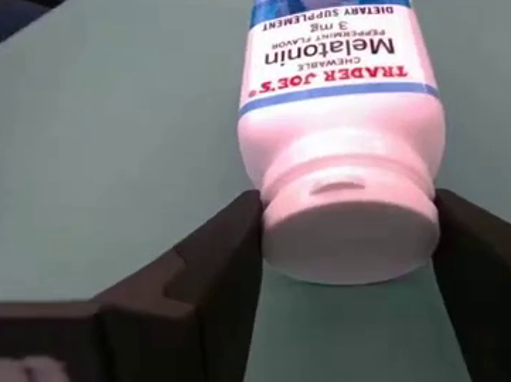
Out of the white cap seen at column 351, row 217 and the white bottle, which is bigger in real life? -> white bottle
Using the white bottle as the origin, is the white cap seen at column 351, row 217 up or down along the image's vertical axis? -> down
